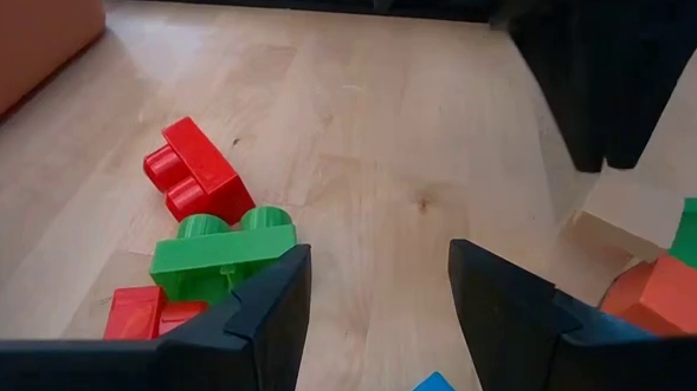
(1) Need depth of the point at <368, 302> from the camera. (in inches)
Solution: 7.2
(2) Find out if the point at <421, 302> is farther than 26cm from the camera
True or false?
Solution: false
